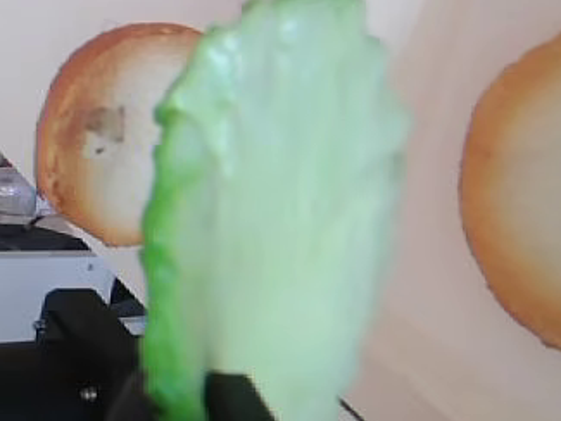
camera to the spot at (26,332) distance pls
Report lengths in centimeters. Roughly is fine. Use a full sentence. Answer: Seen from the camera, the spot at (26,332) lies at a depth of 110 centimeters.
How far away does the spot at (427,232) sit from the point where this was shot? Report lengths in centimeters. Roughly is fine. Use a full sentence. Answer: Seen from the camera, the spot at (427,232) lies at a depth of 31 centimeters.
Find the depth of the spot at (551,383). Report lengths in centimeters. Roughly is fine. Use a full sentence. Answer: The spot at (551,383) lies at roughly 27 centimeters from the camera.
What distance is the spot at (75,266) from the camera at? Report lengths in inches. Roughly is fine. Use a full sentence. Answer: The distance from the camera to the spot at (75,266) is 45 inches.
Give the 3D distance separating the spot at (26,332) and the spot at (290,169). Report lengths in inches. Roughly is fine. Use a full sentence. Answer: Measured point to point, the spot at (26,332) and the spot at (290,169) are 41 inches apart.
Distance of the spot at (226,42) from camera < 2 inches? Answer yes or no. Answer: no
